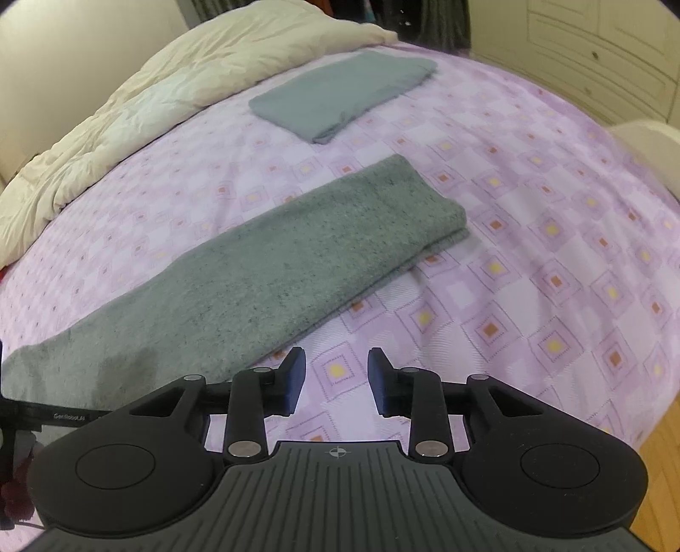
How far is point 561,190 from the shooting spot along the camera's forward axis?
0.873 ft

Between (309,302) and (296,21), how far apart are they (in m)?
0.973

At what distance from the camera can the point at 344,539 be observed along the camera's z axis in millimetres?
35

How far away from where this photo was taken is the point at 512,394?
73 mm

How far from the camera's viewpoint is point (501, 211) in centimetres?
27.3

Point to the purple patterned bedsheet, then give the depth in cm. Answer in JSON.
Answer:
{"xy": [531, 238], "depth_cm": 24.7}

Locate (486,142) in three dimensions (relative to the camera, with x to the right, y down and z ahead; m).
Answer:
(0.188, -0.178, 0.333)

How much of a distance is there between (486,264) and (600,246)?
0.129 m

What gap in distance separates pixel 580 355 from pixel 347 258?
0.694 feet

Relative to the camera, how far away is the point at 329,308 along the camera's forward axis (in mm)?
241

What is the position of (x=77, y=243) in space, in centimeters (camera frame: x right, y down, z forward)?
(-55.0, -8.3, 48.3)

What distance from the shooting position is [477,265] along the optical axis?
9.86 inches

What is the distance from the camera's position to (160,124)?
2.041 ft

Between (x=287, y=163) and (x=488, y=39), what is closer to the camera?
(x=287, y=163)

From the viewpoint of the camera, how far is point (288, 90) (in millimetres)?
511

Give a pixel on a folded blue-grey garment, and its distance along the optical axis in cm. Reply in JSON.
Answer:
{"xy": [340, 94], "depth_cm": 45.8}

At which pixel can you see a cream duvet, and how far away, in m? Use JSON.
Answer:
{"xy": [140, 111], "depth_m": 0.642}

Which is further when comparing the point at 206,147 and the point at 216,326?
the point at 206,147

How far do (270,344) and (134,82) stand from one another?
1.229 meters

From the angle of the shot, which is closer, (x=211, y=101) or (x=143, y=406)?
(x=143, y=406)
